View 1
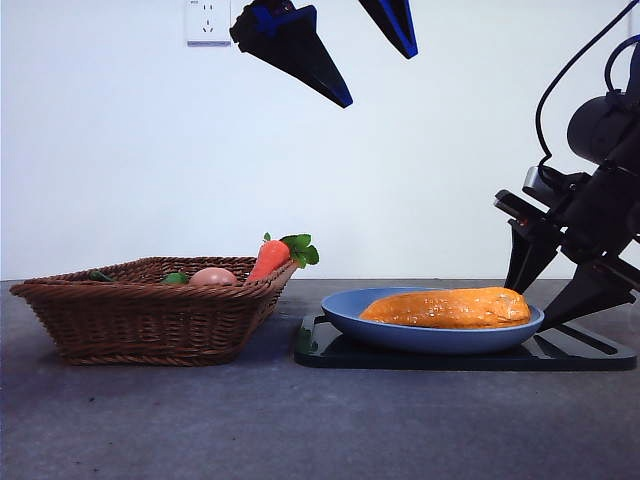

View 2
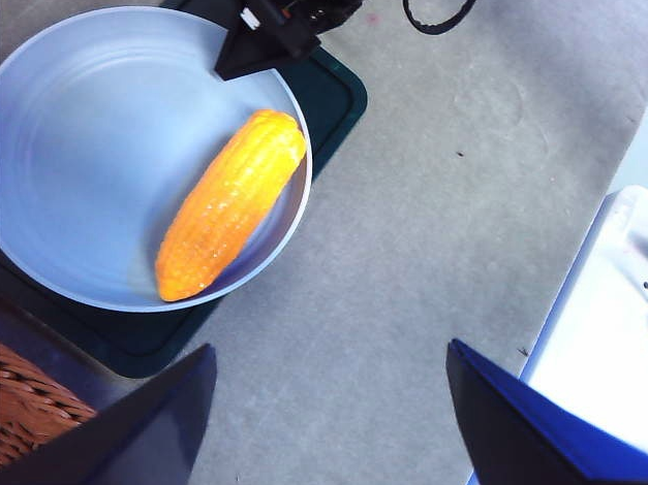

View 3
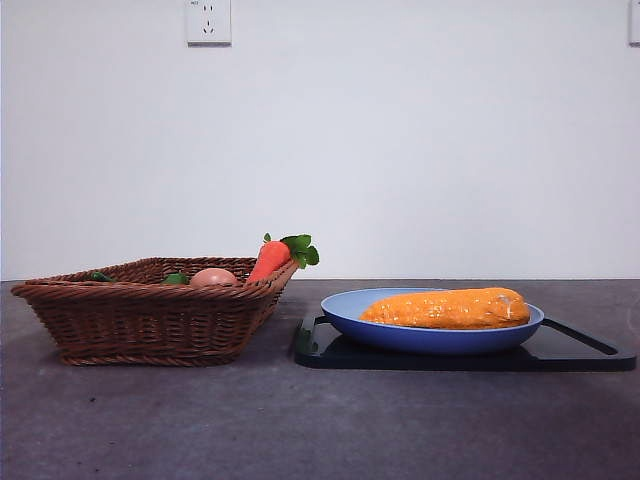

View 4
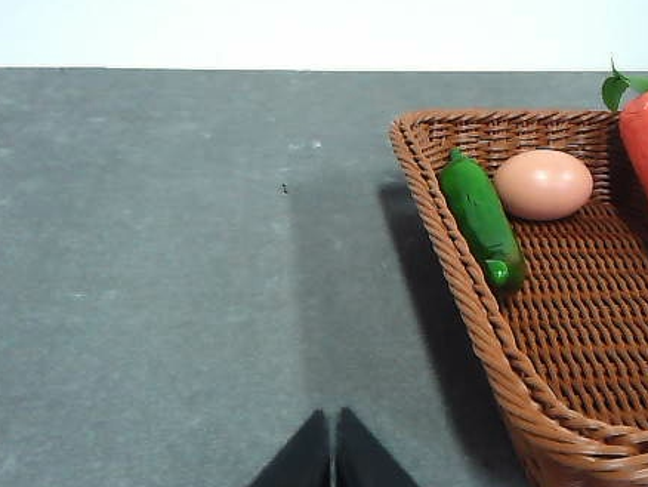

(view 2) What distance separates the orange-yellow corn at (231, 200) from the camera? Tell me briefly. Maybe 28.5 cm.
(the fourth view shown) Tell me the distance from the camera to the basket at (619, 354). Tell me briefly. Roughly 33.1 cm.
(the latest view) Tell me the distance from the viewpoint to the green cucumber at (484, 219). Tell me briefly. Somewhere near 36.9 cm.
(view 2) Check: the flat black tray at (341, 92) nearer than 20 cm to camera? Nope
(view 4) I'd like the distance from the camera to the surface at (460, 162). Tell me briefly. Estimated at 43.2 cm.
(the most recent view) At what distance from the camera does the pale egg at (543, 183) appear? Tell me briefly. 42.8 cm from the camera.
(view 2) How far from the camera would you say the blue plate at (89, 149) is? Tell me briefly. The camera is 31.9 cm from the blue plate at (89, 149).
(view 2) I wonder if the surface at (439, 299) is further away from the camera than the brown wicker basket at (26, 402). Yep
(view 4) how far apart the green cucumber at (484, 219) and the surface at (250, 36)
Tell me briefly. Roughly 45.6 cm in a straight line.
